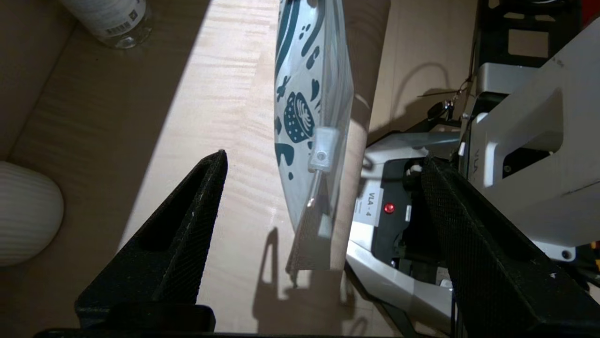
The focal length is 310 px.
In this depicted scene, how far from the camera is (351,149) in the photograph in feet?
0.98

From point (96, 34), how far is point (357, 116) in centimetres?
29.0

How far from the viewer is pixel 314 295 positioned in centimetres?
27.1

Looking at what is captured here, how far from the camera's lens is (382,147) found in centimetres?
84.1

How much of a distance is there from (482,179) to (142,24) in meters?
0.45

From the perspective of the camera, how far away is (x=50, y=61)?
0.34 meters

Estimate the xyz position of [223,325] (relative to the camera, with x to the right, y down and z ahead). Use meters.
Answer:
(-0.066, 0.130, 0.261)

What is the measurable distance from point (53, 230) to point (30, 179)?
5.1cm

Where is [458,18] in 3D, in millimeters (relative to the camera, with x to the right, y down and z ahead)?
(645, -635, 1240)

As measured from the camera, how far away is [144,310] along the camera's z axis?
64 millimetres

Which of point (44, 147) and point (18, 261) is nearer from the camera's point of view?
point (18, 261)

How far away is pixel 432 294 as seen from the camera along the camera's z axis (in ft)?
2.41

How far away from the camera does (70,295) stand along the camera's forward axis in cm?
27.5

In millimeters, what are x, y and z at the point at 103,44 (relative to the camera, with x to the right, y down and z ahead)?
(-228, -149, 350)

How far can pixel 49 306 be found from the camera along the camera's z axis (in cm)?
27.3

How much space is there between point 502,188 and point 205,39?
38.1 centimetres

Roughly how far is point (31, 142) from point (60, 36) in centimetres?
12.4

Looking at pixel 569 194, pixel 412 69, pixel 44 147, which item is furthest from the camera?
pixel 412 69

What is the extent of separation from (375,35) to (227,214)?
0.837 ft

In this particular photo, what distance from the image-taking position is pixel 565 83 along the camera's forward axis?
269 mm

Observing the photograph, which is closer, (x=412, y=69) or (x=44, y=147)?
(x=44, y=147)

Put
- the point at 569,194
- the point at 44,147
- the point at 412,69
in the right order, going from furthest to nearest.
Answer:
the point at 412,69
the point at 44,147
the point at 569,194

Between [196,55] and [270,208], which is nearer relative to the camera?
[270,208]
